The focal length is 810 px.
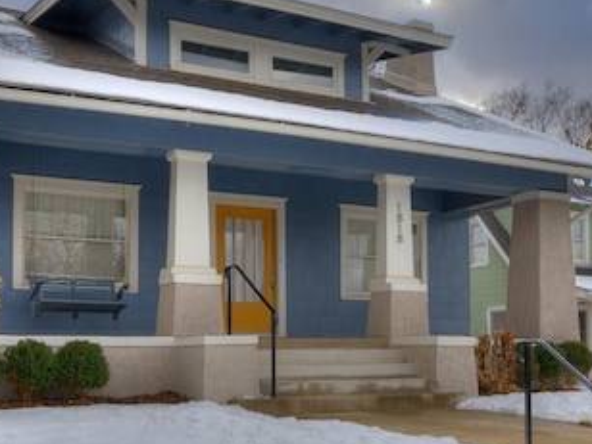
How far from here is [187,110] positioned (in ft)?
29.6

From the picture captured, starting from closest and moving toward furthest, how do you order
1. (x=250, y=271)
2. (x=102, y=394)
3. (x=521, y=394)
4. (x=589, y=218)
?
1. (x=102, y=394)
2. (x=521, y=394)
3. (x=250, y=271)
4. (x=589, y=218)

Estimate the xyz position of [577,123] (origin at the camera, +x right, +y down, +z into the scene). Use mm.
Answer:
(9547, -3298, 27731)

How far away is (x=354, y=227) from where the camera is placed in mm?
12809

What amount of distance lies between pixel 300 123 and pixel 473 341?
11.1 feet

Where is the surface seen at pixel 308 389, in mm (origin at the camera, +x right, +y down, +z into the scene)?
(139, 1875, 9001)

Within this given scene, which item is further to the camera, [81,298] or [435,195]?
[435,195]

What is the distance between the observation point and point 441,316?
1353 cm

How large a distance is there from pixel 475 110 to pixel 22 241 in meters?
8.88

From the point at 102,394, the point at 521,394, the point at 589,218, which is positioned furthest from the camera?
the point at 589,218

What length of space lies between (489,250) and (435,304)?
7.97 metres

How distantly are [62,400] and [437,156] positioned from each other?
18.5 ft

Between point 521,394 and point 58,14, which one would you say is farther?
point 58,14

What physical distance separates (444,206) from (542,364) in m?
3.60

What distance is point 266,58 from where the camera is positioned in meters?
12.3

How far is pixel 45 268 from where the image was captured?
1057cm

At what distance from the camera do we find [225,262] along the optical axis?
11753 mm

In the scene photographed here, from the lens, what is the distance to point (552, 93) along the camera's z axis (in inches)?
1099

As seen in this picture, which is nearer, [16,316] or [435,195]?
[16,316]

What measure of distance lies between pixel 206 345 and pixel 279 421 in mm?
1987

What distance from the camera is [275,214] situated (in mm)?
12205

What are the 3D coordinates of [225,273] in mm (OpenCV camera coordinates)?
(-988, 740, 11517)

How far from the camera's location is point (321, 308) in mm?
12283
